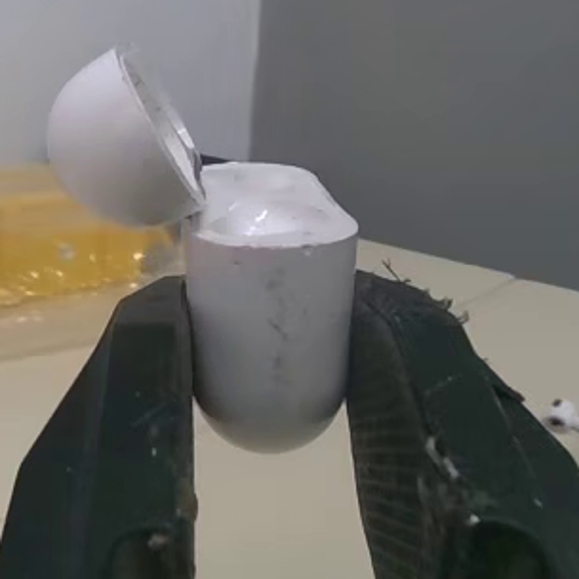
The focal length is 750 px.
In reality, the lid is 1.5 cm wide.
